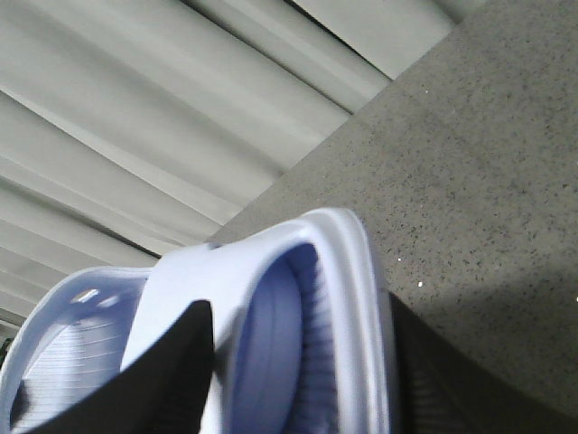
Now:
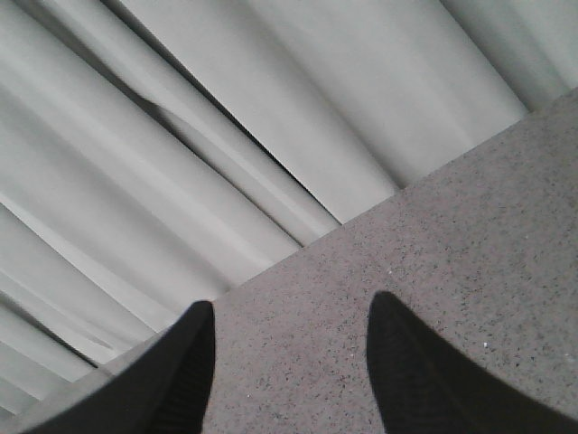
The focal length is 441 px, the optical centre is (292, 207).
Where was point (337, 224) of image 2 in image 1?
[387, 81]
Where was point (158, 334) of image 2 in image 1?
[224, 226]
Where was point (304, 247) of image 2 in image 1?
[355, 113]
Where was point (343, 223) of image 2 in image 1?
[395, 78]
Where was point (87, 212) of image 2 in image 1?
[129, 115]
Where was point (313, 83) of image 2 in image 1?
out of view
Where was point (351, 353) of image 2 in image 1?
[420, 205]
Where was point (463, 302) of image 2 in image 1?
[547, 125]
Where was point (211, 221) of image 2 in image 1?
[253, 103]
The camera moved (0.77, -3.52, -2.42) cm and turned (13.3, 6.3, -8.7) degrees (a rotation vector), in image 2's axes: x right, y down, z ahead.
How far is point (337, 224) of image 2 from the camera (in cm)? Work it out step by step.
In image 1: (387, 81)
Lens distortion: small
Without the rotation = (387, 81) rotated by (-13.3, -6.3, 8.7) degrees = (344, 199)
Shift in y = 199 - 224 = -25 px
Pixels from centre = 199 - 207 = -8 px
Depth = (focal length * move down - pixels from centre * move ahead) / shift = (441 * (-3.52) - (-8) * (-2.42)) / (-25) = (-1552.32 - 19.36) / (-25) = -1571.68 / (-25) = 62.9 cm
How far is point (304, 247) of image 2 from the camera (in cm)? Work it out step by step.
In image 1: (355, 113)
Lens distortion: small
Without the rotation = (355, 113) rotated by (-13.3, -6.3, 8.7) degrees = (311, 224)
Shift in y = 224 - 247 = -23 px
Pixels from centre = 224 - 207 = 17 px
Depth = (focal length * move down - pixels from centre * move ahead) / shift = (441 * (-3.52) - 17 * (-2.42)) / (-23) = (-1552.32 - (-41.14)) / (-23) = -1511.18 / (-23) = 65.7 cm
